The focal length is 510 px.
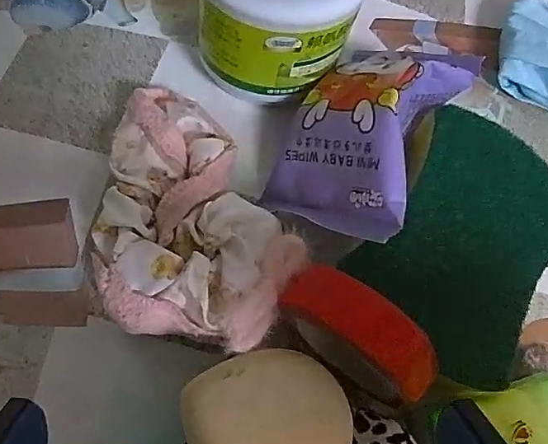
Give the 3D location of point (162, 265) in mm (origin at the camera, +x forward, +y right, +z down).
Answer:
(152, -34, 13)

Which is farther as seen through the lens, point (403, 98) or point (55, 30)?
point (55, 30)

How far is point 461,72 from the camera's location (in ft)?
0.574

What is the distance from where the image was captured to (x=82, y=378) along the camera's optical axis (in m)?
0.164

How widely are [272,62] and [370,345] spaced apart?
100mm

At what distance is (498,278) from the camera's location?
0.548ft

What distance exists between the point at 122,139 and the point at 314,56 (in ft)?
0.241

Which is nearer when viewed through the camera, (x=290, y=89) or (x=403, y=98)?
(x=403, y=98)

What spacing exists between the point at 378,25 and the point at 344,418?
7.02 inches

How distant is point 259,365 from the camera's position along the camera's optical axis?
0.143 metres

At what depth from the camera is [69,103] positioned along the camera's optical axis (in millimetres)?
196

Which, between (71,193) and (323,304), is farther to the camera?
(71,193)

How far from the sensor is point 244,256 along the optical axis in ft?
0.511

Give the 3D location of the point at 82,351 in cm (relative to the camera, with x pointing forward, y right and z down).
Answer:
(16.7, -6.8, 4.6)

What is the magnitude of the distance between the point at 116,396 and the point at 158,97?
112mm

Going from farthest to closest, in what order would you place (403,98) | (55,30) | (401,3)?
(401,3), (55,30), (403,98)

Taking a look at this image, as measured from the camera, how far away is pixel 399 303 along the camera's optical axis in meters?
0.161

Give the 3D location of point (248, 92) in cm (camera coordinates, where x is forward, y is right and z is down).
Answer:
(19.2, -0.9, -5.0)

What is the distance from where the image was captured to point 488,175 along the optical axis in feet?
0.584

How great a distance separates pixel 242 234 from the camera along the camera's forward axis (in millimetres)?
159

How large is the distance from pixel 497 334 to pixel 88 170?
0.164 metres

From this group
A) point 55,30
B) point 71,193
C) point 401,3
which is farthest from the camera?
point 401,3

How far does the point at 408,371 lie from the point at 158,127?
113 mm
